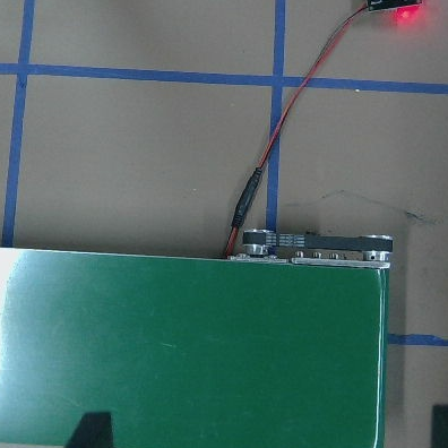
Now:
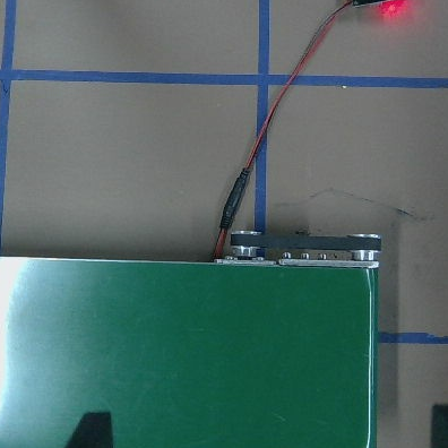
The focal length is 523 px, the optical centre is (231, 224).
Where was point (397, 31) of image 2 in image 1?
[410, 36]
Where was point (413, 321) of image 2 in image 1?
[420, 323]
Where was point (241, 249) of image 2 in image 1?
[253, 247]
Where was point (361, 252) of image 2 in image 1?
[372, 253]
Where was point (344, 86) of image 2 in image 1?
[357, 89]
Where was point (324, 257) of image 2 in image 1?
[336, 257]
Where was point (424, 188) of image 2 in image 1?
[434, 192]
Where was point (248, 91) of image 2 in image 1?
[262, 91]
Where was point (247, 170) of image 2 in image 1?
[260, 169]
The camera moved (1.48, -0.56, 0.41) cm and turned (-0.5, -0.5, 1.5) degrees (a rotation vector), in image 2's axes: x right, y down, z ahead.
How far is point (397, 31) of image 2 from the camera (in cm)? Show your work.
Match in image 1: (410, 36)
Lens distortion: small
With the camera's turn undone = (410, 36) rotated by (0.5, 0.5, -1.5) degrees = (411, 26)
Shift in x = 411 − 397 = 14 px
Pixels from centre = 411 − 231 = 180 px
Depth = (focal length × move right − pixels from centre × move ahead) ÷ shift = (523 × 1.48 − 180 × 0.41) ÷ 14 = (774.04 − 73.8) ÷ 14 = 700.24 ÷ 14 = 50.0 cm
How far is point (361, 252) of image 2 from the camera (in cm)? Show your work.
Match in image 1: (372, 253)
Lens distortion: small
With the camera's turn undone = (372, 253) rotated by (0.5, 0.5, -1.5) degrees = (378, 245)
Shift in x = 378 − 361 = 17 px
Pixels from centre = 378 − 231 = 147 px
Depth = (focal length × move right − pixels from centre × move ahead) ÷ shift = (523 × 1.48 − 147 × 0.41) ÷ 17 = (774.04 − 60.27) ÷ 17 = 713.77 ÷ 17 = 42.0 cm
